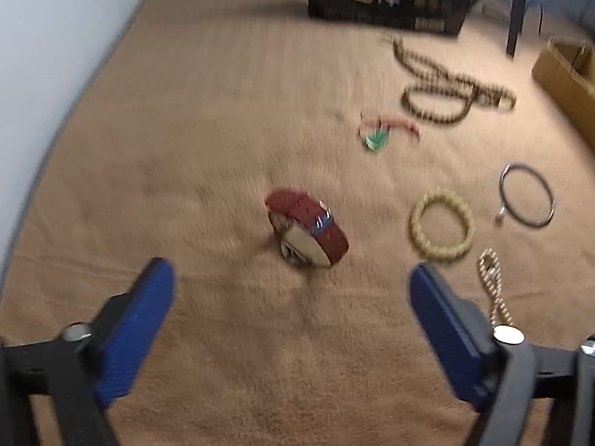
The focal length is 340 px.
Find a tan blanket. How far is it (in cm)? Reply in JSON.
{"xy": [232, 376], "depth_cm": 18.8}
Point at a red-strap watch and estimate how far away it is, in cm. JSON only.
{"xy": [307, 235], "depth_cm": 20.2}
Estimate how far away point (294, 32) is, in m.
0.417
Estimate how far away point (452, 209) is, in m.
0.263
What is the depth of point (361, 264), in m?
0.237
